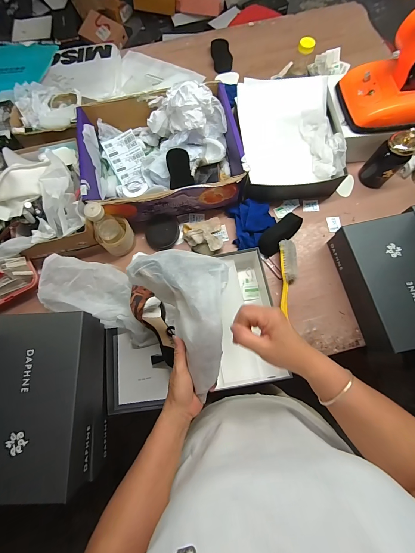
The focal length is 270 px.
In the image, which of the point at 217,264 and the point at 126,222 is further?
the point at 126,222

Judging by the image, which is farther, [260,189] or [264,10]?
[264,10]

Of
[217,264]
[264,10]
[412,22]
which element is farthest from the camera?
[264,10]

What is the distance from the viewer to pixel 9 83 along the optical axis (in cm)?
87.8

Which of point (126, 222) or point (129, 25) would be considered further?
point (129, 25)

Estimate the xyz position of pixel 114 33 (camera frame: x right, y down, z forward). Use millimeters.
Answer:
(-641, -1681, 1752)

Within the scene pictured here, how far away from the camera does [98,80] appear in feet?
2.767

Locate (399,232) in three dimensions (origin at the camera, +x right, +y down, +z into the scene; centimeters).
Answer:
(45.3, -10.6, 64.6)

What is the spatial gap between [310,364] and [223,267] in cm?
19.4

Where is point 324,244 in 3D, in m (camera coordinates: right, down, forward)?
(0.319, -0.089, 0.744)

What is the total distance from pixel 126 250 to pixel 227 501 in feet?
1.897

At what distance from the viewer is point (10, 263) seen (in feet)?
2.090

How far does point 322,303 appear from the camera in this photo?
70.9 cm

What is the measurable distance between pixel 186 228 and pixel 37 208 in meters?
0.377

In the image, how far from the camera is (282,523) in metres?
0.228

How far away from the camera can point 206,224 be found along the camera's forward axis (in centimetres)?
73.8

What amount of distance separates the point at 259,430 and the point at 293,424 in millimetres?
48

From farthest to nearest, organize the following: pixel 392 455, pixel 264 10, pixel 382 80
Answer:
pixel 264 10 → pixel 382 80 → pixel 392 455

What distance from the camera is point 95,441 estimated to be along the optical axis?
54.4cm

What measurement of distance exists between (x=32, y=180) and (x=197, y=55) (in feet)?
2.453

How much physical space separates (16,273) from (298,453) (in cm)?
67.7

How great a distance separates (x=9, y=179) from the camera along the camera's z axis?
23.72 inches

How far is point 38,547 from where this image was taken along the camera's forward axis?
1134 millimetres
